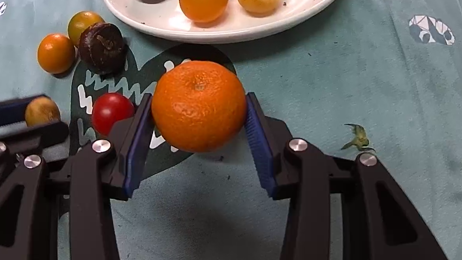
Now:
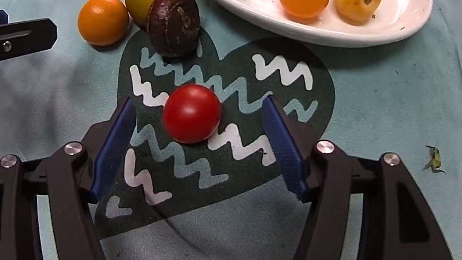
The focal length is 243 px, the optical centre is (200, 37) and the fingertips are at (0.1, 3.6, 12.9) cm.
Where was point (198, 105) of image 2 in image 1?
[111, 109]
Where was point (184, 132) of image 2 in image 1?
[105, 130]
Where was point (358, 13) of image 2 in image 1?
[258, 5]
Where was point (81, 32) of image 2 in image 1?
[41, 65]
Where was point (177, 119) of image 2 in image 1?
[99, 122]
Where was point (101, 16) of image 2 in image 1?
[52, 50]
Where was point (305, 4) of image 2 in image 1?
[203, 10]
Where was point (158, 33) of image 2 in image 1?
[86, 58]
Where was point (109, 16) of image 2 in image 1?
[57, 50]
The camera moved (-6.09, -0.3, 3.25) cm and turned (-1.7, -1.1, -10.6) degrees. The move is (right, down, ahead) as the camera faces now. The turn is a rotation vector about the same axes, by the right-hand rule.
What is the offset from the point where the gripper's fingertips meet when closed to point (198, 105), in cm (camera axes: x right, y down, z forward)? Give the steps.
Match in image 1: (111, 109)
Lens distortion: too large to triangulate
Estimated depth: about 11.3 cm
Right of the camera = (x - centre x) * depth / focal length = (198 - 200) * 11.3 / 243 = -0.1 cm
Down from the camera = (y - centre y) * depth / focal length = (105 - 37) * 11.3 / 243 = 3.2 cm
Offset = (right, down, depth) - fingertips = (-0.1, 3.2, 11.3) - (0.1, 3.6, 12.9) = (-0.2, -0.4, -1.6) cm
Between the fingers? yes
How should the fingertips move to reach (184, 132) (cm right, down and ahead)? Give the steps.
Match in image 1: (105, 130)
Lens distortion: too large to triangulate
Estimated depth: about 11.0 cm
Right of the camera: about -0.8 cm
Down from the camera: about 4.5 cm
Offset = (right, down, depth) - fingertips = (-0.8, 4.5, 11.0) - (0.1, 3.6, 12.9) = (-0.9, 0.9, -1.9) cm
Between the fingers? yes
